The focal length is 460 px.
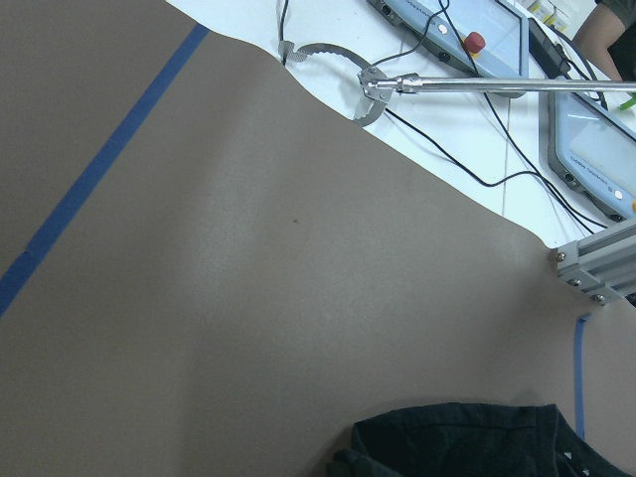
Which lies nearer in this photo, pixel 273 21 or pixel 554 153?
pixel 273 21

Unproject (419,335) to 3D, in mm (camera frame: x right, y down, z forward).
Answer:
(72, 67, 328)

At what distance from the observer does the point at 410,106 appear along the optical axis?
0.612 metres

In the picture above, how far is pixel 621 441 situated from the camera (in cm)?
38.4

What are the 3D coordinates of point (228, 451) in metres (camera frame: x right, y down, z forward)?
(-0.047, 0.108, 0.238)

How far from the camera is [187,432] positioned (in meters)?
0.232

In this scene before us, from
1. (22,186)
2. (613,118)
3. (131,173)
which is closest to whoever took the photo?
(22,186)

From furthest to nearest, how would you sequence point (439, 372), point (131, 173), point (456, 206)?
point (456, 206)
point (439, 372)
point (131, 173)

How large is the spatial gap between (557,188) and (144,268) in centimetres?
64.8

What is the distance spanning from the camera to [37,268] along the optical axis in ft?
0.754

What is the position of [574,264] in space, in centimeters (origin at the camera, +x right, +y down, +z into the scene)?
(22.8, 2.1, 41.0)

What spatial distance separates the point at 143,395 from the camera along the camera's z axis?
23.0 centimetres

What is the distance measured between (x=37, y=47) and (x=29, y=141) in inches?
2.68

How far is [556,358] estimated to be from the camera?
387 mm

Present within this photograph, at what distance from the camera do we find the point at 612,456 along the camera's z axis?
1.220 ft

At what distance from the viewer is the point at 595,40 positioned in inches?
45.85

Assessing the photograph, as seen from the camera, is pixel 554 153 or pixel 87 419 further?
pixel 554 153

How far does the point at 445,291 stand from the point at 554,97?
60.1 cm

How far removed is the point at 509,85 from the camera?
0.660 metres

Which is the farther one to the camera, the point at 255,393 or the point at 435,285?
the point at 435,285

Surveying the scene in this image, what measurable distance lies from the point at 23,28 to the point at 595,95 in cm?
92.4

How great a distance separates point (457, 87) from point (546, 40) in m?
0.383

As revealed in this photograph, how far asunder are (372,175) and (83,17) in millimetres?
229
